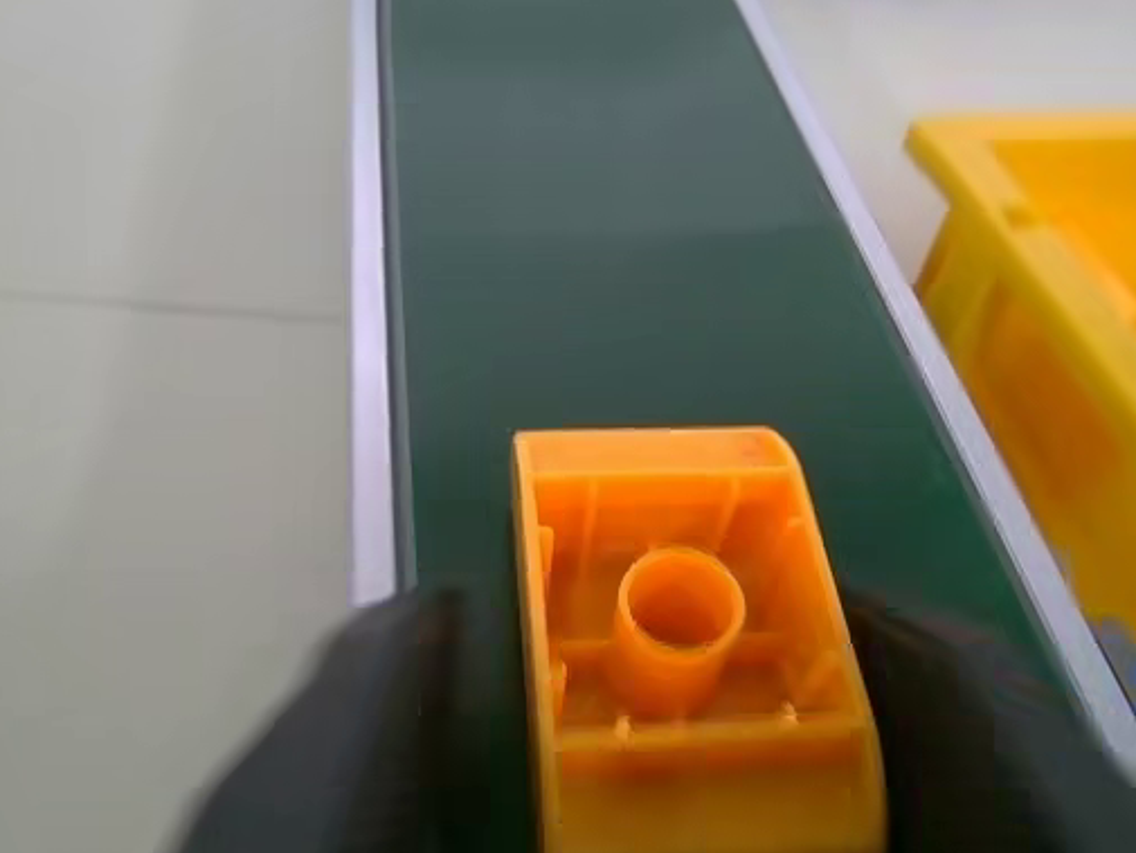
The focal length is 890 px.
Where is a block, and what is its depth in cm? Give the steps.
Pixel: (700, 696)
Edge pixels: (529, 705), (863, 682)
Apparent span = sqrt((863 - 529)^2 + (705 - 682)^2) = 335 px
Actual span: about 3.3 cm
Depth = focal length * actual span / apparent span = 890 * 3.3 / 335 = 8.8 cm
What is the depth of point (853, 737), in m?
0.09
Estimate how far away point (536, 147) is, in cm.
16.7
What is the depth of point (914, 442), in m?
0.13
